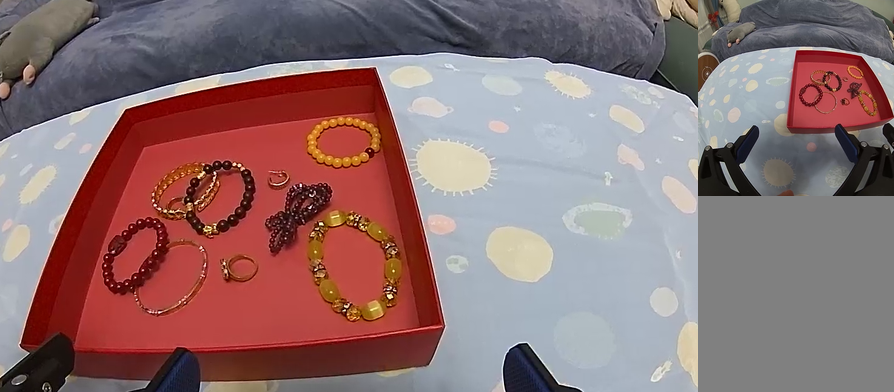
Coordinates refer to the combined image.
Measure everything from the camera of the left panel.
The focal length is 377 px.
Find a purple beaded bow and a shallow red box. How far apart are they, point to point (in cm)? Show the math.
Purple beaded bow: at (297, 211), depth ≈ 25.3 cm
Shallow red box: at (241, 361), depth ≈ 16.5 cm
Gap in the image plane ≈ 7.9 cm
Depth gap = 25.3 − 16.5 = 8.8 cm
Distance = √(gap in the image plane² + depth gap²) = √(7.9² + 8.8²) = 11.8 cm
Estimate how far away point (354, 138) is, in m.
0.311
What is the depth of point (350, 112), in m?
0.330
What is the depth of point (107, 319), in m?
0.217
